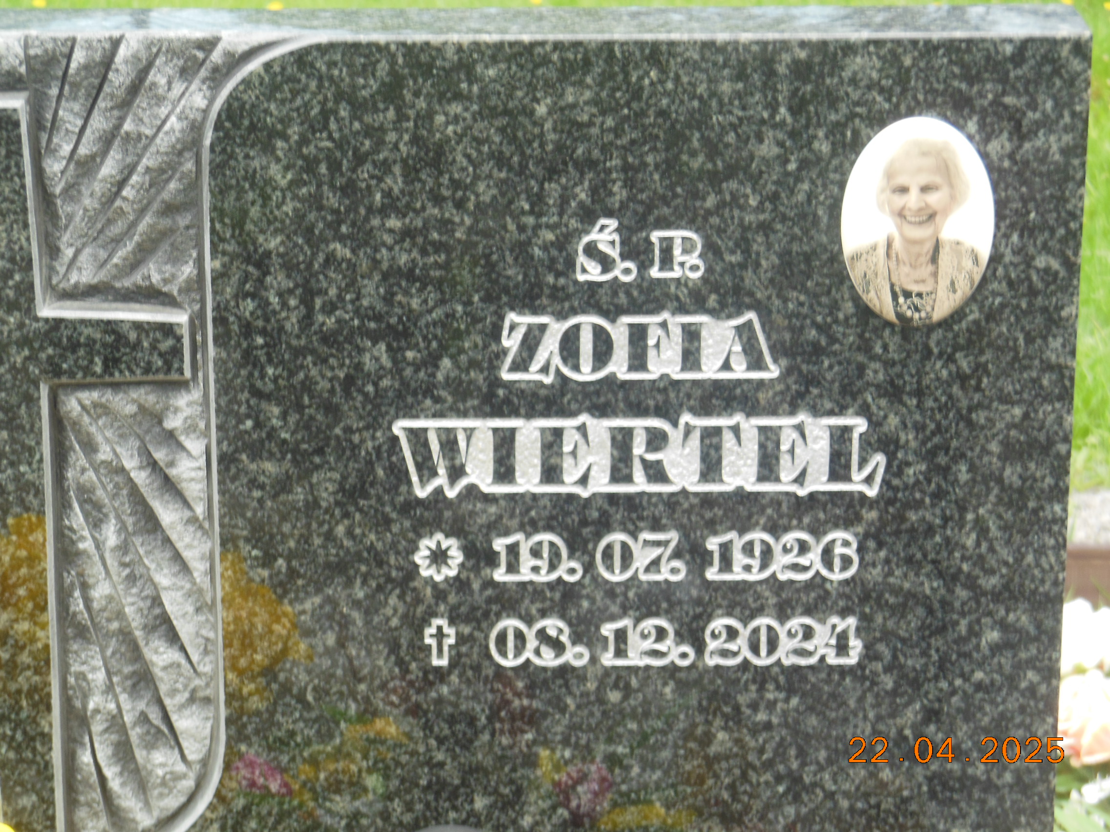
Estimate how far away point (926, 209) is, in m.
2.514
